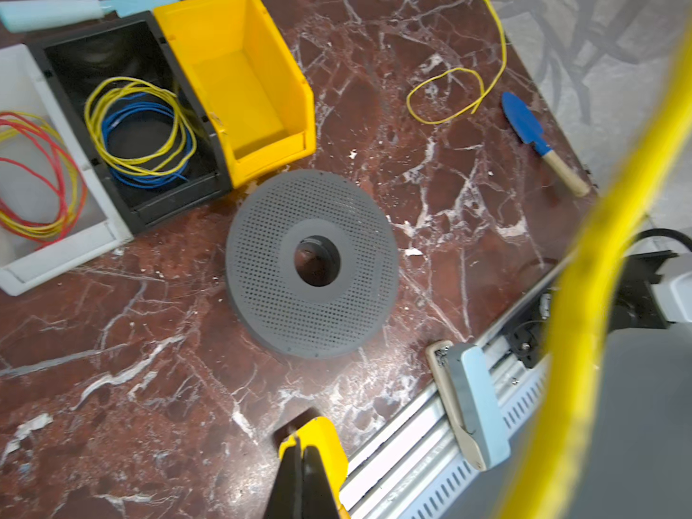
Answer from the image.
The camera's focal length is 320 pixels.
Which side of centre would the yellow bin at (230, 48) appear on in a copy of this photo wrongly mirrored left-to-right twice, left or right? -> Left
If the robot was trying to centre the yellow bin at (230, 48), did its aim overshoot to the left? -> No
